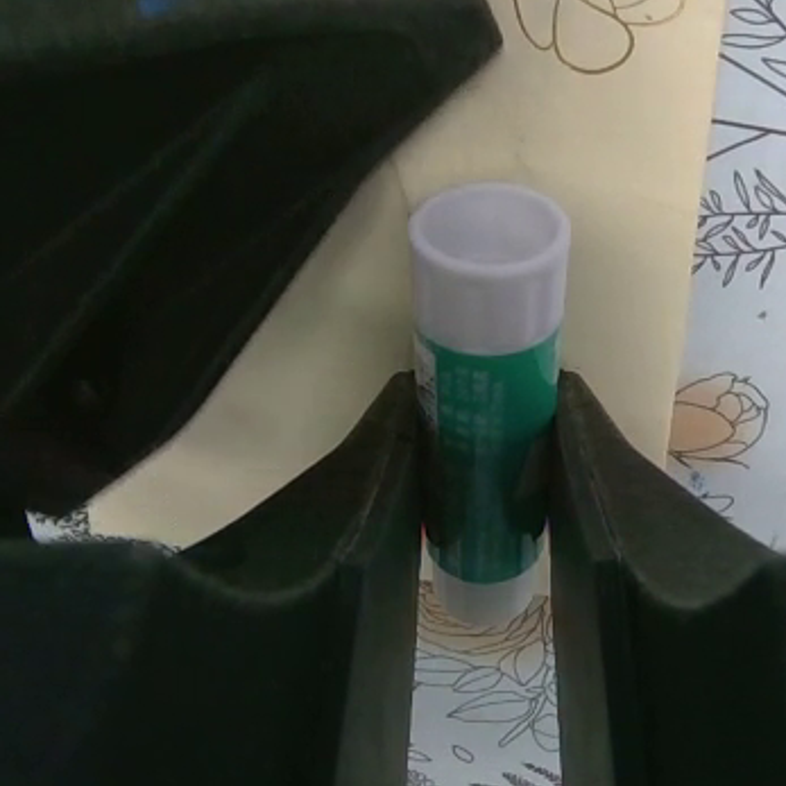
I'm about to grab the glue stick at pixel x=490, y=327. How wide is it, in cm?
1.8 cm

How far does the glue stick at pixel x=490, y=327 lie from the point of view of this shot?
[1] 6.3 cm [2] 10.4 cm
2

